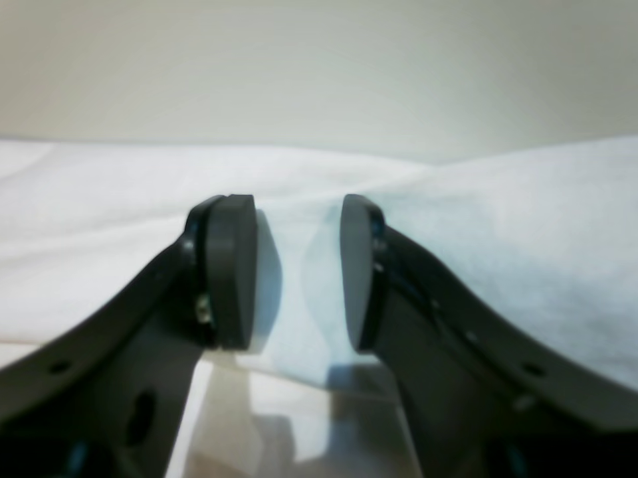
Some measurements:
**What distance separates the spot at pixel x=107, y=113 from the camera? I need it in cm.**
roughly 15.5 cm

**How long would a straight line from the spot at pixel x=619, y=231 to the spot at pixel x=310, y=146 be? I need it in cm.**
roughly 11.0 cm

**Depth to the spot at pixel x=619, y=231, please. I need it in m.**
roughly 0.121 m

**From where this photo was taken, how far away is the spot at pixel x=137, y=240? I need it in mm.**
roughly 141 mm

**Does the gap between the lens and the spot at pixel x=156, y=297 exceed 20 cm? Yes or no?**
no

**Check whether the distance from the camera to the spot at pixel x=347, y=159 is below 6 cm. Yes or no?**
no

